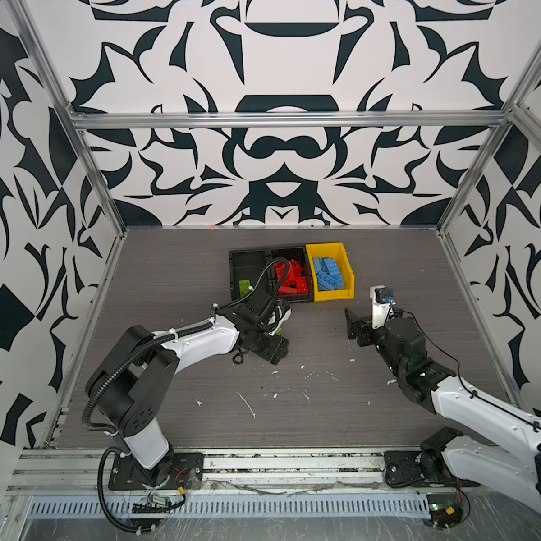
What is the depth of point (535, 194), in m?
0.87
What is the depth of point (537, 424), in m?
0.47
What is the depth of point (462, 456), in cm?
60.6
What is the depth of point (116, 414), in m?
0.45
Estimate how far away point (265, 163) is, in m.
1.09
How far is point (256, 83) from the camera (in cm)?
89.7
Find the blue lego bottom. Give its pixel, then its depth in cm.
(330, 277), 104.7 cm
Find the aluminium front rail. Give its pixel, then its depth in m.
(35, 473), 0.765 m
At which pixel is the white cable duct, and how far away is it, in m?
(355, 506), 0.717 m
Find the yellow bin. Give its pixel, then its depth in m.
(334, 277), 1.060 m
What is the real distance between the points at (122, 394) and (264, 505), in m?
0.46
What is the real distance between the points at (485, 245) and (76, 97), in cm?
125.7
